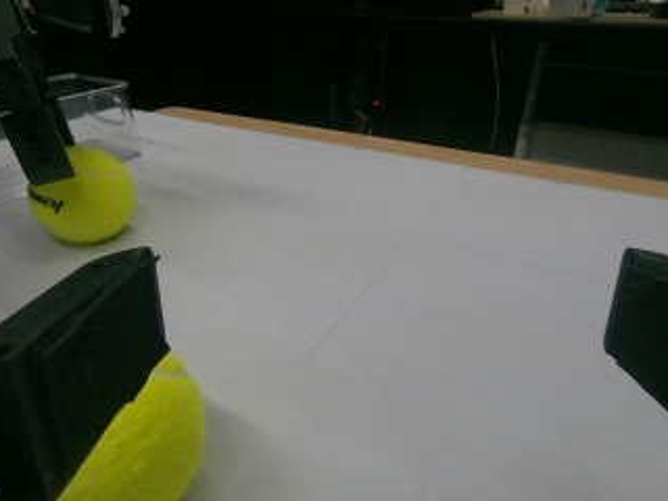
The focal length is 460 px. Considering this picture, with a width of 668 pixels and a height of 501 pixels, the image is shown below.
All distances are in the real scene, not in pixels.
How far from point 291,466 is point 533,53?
1.551 metres

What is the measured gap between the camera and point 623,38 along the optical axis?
1.077 m

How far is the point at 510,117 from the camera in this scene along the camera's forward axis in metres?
1.524

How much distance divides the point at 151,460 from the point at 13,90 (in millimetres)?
223

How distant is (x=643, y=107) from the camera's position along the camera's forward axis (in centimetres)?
133.3

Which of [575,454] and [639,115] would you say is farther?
[639,115]

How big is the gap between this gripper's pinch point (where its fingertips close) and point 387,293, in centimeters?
16.1

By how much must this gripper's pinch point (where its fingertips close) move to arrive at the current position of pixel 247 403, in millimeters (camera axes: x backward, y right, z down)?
(-91, -50, 62)

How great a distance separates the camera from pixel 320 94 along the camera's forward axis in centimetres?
152.5

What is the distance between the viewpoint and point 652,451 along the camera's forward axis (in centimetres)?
18.0

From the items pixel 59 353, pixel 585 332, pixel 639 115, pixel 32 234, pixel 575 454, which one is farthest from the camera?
pixel 639 115

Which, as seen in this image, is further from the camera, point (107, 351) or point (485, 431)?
point (485, 431)

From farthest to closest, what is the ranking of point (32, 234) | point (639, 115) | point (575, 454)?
point (639, 115) > point (32, 234) > point (575, 454)

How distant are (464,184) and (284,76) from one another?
3.995 feet

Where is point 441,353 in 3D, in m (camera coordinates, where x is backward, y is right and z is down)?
(-0.228, 0.054, 0.052)

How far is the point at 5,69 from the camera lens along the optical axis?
245 millimetres

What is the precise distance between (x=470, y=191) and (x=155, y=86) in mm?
1145

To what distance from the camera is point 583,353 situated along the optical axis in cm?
22.7

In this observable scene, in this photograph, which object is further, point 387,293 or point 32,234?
point 32,234

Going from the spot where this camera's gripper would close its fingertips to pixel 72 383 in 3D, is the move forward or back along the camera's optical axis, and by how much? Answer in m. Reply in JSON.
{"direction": "back", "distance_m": 0.050}

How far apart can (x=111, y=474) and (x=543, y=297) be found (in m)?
0.239

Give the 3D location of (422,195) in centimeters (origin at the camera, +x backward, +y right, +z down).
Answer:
(-38.5, 7.6, -4.7)

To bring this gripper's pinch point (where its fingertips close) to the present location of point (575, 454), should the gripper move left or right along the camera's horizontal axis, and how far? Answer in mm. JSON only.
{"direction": "right", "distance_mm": 86}

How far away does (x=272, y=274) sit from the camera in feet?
0.946

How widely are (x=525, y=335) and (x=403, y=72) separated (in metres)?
1.717

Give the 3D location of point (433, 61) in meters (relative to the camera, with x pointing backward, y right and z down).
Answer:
(-1.654, 0.365, -0.695)

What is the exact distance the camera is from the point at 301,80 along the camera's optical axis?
58.77 inches
